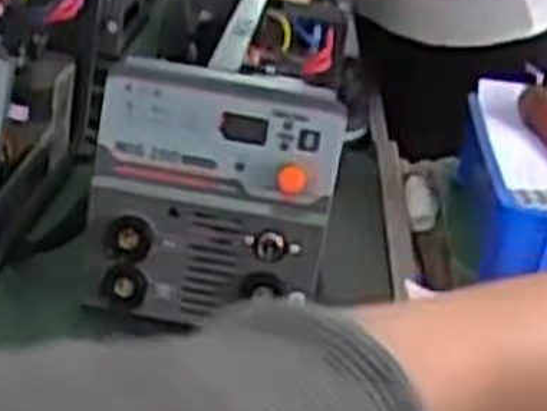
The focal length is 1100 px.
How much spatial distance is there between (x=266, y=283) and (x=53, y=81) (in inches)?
12.45

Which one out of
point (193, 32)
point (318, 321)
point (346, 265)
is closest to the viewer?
point (318, 321)

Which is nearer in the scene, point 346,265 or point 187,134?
point 187,134

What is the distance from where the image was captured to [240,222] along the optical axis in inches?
28.84

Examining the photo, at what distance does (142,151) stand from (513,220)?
11.61 inches

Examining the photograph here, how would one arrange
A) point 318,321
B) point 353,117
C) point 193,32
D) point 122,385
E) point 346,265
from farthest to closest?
1. point 353,117
2. point 346,265
3. point 193,32
4. point 318,321
5. point 122,385

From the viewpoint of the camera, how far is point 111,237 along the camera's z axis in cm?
73.3

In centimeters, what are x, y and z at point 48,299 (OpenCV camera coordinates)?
(-16.5, 6.8, 79.6)

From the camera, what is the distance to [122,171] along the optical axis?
730mm

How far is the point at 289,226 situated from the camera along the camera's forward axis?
73.0 cm

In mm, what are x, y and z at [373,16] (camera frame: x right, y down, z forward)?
(122, -230, 1387)

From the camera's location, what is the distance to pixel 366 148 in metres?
1.232

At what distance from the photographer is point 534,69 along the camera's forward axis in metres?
1.346

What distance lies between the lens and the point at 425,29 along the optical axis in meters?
1.395

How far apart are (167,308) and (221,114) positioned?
0.139 meters

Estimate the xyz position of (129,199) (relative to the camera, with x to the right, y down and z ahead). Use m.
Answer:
(-0.096, -0.004, 0.732)

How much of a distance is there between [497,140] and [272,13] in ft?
0.837

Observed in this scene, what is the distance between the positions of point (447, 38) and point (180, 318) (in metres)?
0.763

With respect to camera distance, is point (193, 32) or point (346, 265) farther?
point (346, 265)

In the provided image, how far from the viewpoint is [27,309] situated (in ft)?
2.623

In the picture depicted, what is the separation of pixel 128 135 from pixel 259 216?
10.0cm

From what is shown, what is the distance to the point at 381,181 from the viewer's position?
1.168m

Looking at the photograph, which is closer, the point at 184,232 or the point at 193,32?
the point at 184,232
